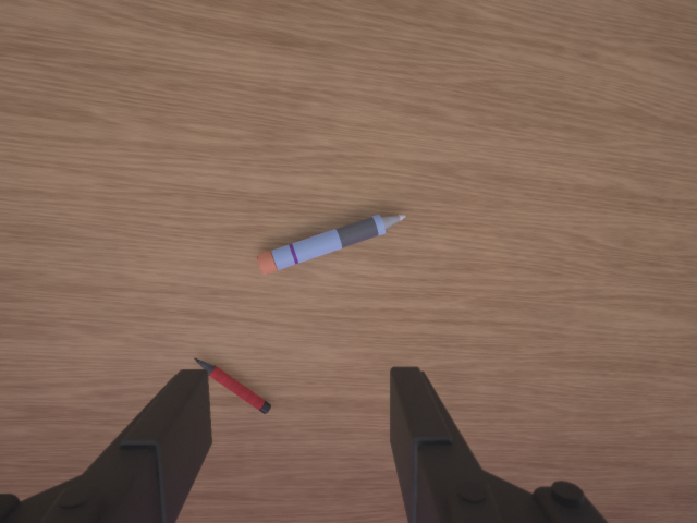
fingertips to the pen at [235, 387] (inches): 12
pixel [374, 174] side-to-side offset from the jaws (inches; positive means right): 2
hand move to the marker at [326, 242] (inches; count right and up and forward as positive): [0, 1, 10]
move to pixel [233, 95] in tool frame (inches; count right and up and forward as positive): [-3, 5, 10]
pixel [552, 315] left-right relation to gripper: right
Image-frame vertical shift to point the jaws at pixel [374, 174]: up
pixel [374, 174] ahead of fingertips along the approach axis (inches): 11
